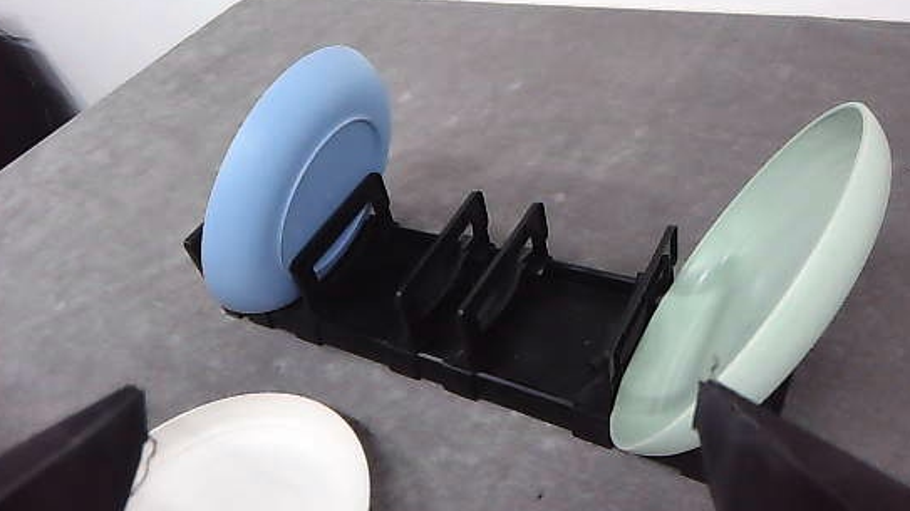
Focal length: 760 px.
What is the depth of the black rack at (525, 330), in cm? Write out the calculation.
Actual size ≈ 22.4 cm
Opposite edges: (324, 225), (639, 336)
Apparent size = √((639 - 324)² + (336 - 225)²) = 334 px
Depth = focal length · actual size / apparent size = 760 · 22.4 / 334 = 51.0 cm
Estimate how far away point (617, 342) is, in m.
0.41
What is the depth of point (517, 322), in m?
0.51
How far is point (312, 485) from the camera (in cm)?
45.7
